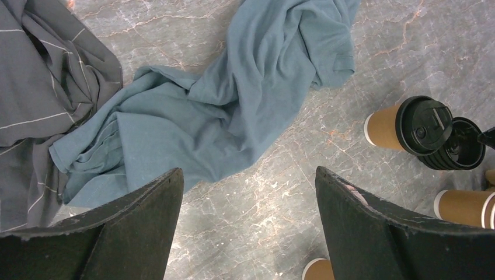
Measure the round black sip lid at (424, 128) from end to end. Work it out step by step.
Physical size ≈ 8.7 cm
Opposite edges: (424, 95), (424, 155)
Size in the image = 155 - 95 = 60 px
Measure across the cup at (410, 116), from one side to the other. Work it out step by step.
Physical size ≈ 8.1 cm
Opposite edges: (402, 150), (415, 96)
Size in the image = √((415 - 402)² + (150 - 96)²) = 56 px
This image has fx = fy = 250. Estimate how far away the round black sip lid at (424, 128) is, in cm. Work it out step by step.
Depth = focal length · physical size / size in the image = 250 · 8.7 / 60 = 36.2 cm
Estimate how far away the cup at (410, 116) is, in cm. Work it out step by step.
Depth = focal length · physical size / size in the image = 250 · 8.1 / 56 = 36.2 cm
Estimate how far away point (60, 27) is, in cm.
31.8
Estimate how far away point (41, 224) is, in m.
0.295
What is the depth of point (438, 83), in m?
0.497
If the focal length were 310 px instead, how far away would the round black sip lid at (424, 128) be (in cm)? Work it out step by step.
Depth = focal length · physical size / size in the image = 310 · 8.7 / 60 = 45.0 cm
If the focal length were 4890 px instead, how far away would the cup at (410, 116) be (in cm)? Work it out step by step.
Depth = focal length · physical size / size in the image = 4890 · 8.1 / 56 = 707.3 cm
